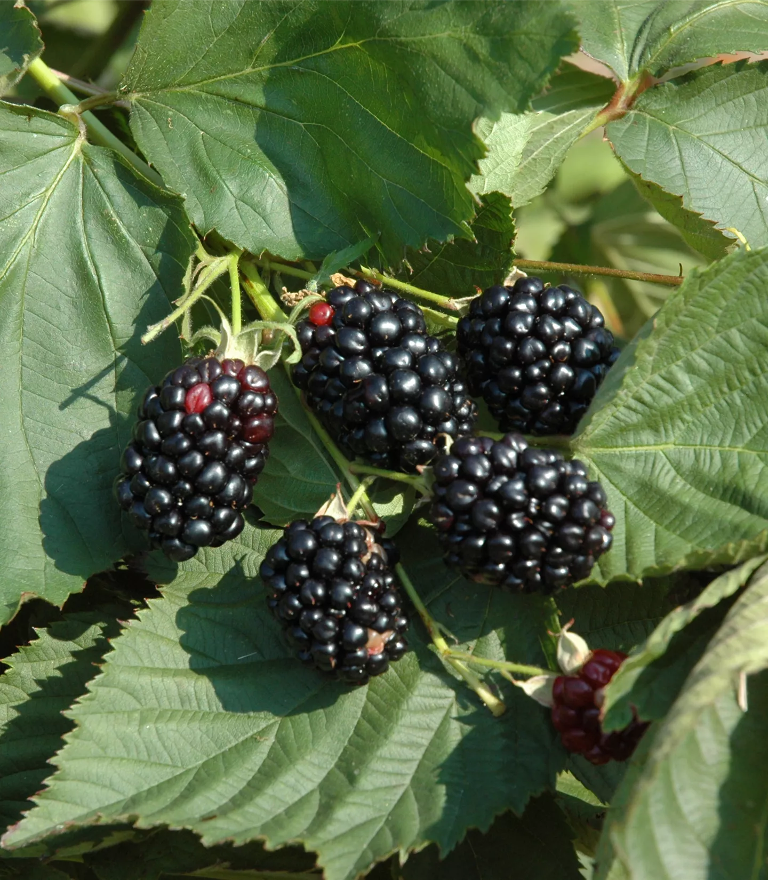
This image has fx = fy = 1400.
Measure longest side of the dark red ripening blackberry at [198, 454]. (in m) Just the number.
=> 0.025
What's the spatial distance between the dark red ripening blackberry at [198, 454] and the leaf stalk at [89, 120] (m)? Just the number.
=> 0.064
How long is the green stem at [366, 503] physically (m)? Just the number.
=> 0.069
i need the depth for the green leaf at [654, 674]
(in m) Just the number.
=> 0.171
